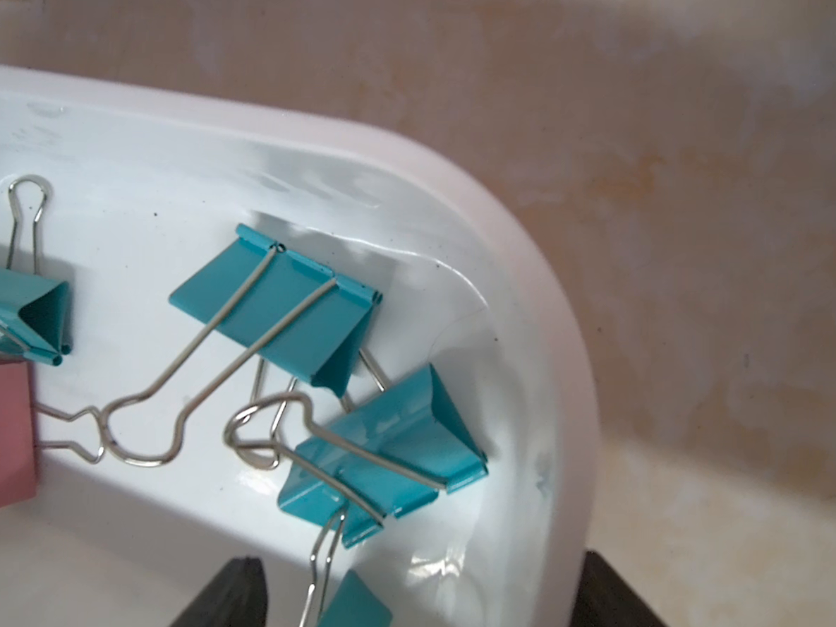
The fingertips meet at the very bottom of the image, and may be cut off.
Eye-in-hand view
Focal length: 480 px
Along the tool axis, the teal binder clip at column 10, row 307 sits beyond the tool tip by 9 cm.
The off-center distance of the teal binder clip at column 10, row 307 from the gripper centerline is 14 cm left.
